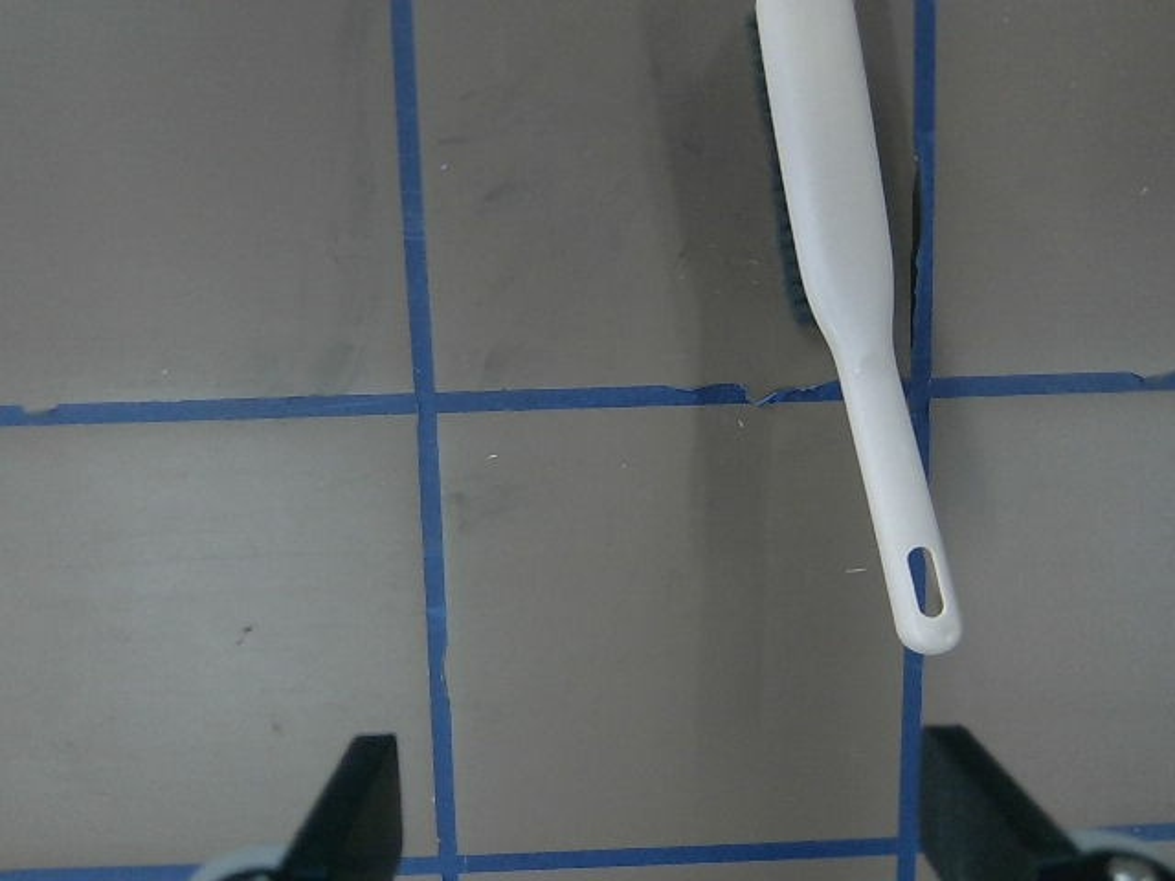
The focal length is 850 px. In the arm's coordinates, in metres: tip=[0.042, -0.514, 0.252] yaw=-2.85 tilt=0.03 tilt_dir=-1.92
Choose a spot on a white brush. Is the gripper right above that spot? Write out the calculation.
White brush: at (817, 92)
Spot straight below the gripper: (609, 522)
Offset right in the image ≈ 0.085 m
Offset up in the image ≈ 0.182 m
Image right, in the arm's axes = (cos(yaw), sin(yaw)) = (cos(-2.85), sin(-2.85)) = (-0.958, -0.287)
Image up, in the arm's axes = (-sin(yaw), cos(yaw)) = (0.287, -0.958)
Move = offset right * image right + offset up * image up = 0.085 * (-0.958, -0.287) + 0.182 * (0.287, -0.958) = (-0.029, -0.199) m
Target = tip + move = (0.042, -0.514) + (-0.029, -0.199) = (0.013, -0.713) m
Length of the move = sqrt((-0.029)^2 + (-0.199)^2) = 0.201 m
Lined up (within 0.02 m)? 0.201 >= 0.02, so no
